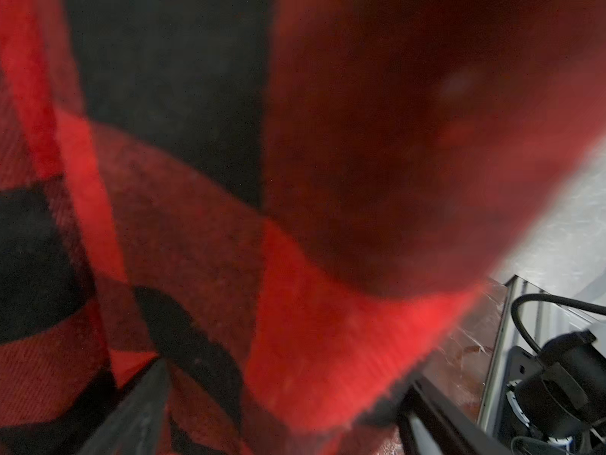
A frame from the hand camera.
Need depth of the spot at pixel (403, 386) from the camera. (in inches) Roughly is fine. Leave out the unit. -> 3
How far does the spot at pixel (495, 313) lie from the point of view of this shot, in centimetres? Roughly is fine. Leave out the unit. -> 53
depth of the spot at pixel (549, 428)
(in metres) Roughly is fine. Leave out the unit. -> 0.35
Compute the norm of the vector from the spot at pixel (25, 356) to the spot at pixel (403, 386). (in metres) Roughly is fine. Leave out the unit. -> 0.11
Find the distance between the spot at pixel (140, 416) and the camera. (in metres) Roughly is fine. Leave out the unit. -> 0.07
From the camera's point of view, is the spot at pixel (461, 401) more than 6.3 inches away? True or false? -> True
